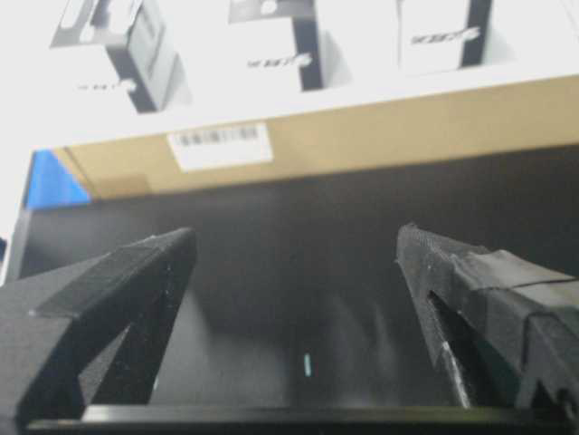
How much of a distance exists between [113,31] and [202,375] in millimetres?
214

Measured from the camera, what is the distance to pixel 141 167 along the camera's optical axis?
0.44 meters

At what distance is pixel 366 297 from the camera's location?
15.49 inches

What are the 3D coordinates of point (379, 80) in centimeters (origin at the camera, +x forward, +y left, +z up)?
(34.8, -5.5, 8.6)

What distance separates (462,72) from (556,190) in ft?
0.43

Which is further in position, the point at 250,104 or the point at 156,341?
the point at 250,104

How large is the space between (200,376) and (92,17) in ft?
0.74

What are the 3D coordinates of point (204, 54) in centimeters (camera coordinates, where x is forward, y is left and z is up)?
(38.0, 5.2, 11.0)

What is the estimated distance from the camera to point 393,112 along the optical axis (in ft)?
1.32

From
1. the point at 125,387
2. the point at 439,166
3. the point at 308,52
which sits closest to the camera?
the point at 125,387

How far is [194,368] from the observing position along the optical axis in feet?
1.25

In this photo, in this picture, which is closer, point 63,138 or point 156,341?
point 156,341

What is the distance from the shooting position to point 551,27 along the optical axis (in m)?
0.35

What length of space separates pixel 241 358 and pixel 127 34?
20.7 centimetres

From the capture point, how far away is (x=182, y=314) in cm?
40.5

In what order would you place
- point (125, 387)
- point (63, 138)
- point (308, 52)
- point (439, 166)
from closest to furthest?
point (125, 387)
point (308, 52)
point (63, 138)
point (439, 166)

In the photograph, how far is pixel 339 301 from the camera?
0.40 meters

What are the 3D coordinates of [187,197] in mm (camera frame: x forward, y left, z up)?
(461, 77, 23)

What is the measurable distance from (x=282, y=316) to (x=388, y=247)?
8.9cm

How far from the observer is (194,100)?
1.187 ft

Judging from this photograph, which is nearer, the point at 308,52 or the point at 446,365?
the point at 446,365

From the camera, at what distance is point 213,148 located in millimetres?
426

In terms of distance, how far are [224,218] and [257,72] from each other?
5.47 inches
